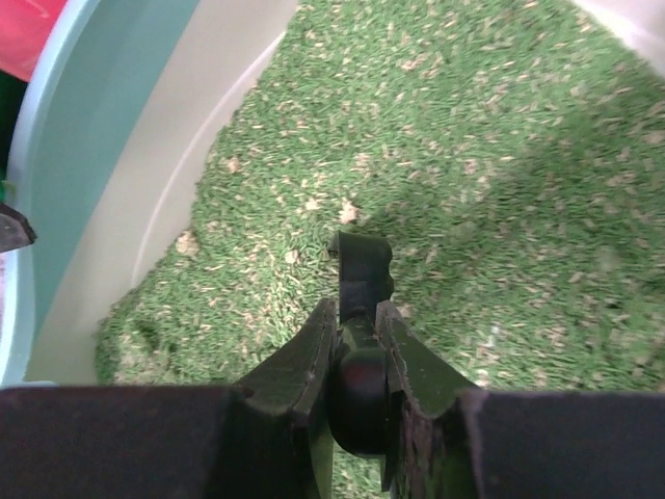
- the handle located at <363, 269> camera distance: 7.9 in
- the granules located at <540, 157> depth (from camera): 9.4 in
- lens-to-spot at <222, 203> distance: 12.9 in
- true distance the spot at <607, 229> to the granules located at <540, 157>: 2.0 in
- the spot at <251, 25> distance from lens: 11.2 in
- depth reading for the spot at <366, 43>: 10.8 in
- camera range to the spot at <643, 312>: 8.1 in
- the spot at <607, 229> distance from lens: 8.8 in
